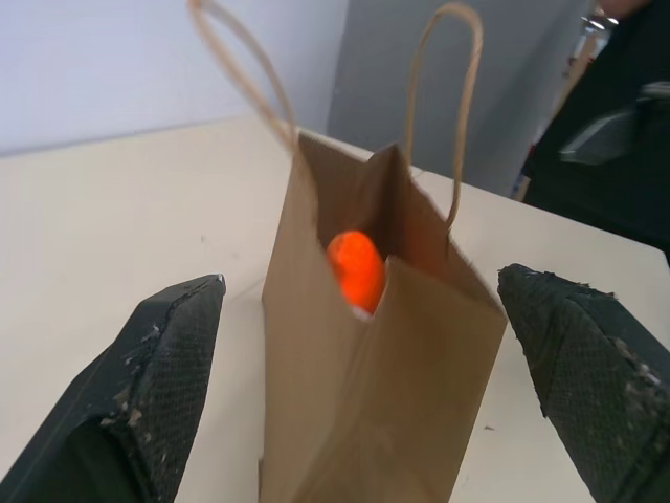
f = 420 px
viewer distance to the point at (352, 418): 136 millimeters.
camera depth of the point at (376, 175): 268 millimeters.
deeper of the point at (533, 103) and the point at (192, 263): The point at (533, 103).
